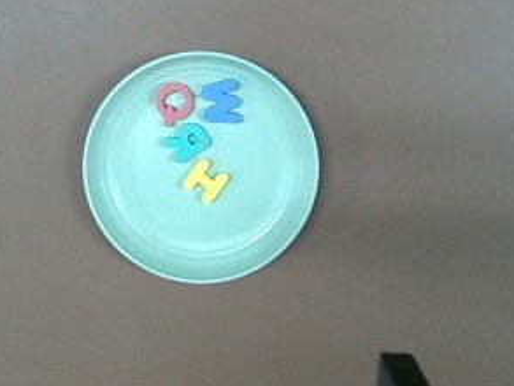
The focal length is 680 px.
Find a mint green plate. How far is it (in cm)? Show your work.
Position in the image: (190, 241)
Edges: (96, 114), (306, 220)
Span in pixels = √((306 - 96)² + (220 - 114)²) = 235 px
Actual span ≈ 20.0 cm
Distance = focal length × actual span / span in pixels = 680 × 20.0 / 235 = 57.9 cm
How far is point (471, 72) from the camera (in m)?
0.593
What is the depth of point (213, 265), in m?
0.596
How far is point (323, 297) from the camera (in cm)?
61.7
